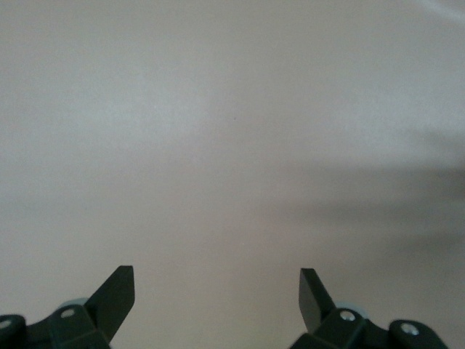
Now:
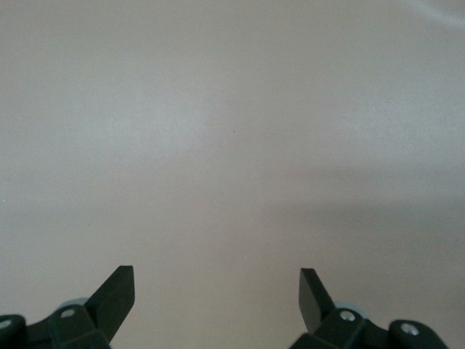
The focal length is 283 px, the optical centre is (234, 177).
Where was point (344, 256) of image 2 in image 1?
[339, 244]
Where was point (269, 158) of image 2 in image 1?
[269, 146]
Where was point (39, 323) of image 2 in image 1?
on the gripper
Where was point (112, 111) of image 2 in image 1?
[112, 94]
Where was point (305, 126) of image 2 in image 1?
[305, 116]
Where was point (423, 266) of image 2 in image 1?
[414, 255]
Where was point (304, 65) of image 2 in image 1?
[306, 54]
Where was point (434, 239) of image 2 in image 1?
[426, 230]
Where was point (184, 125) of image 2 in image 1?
[185, 110]
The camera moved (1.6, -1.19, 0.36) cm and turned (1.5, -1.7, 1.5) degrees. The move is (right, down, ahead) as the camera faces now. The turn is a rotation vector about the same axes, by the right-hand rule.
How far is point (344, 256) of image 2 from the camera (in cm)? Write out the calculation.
In image 1: (339, 244)
Lens distortion: small
Corrected for the turn = (339, 244) rotated by (-1.5, 1.7, -1.5) degrees = (351, 250)
Disparity in x = 351 - 344 = 7 px, too small to triangulate
Depth ≈ 60.2 cm
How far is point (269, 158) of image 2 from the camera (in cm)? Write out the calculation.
In image 1: (269, 146)
Lens distortion: small
Corrected for the turn = (269, 146) rotated by (-1.5, 1.7, -1.5) degrees = (277, 152)
Disparity in x = 277 - 269 = 8 px, too small to triangulate
Depth ≈ 58.8 cm
